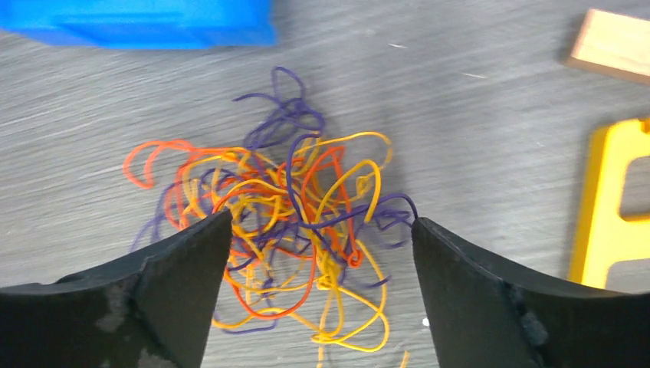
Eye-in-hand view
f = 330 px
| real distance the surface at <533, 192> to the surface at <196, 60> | 22.6 centimeters |
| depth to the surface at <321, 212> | 20.8 centimeters |
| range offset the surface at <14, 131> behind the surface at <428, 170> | 4.9 centimeters |
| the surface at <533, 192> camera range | 19.1 centimeters |
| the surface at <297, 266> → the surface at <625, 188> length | 19.6 centimeters |
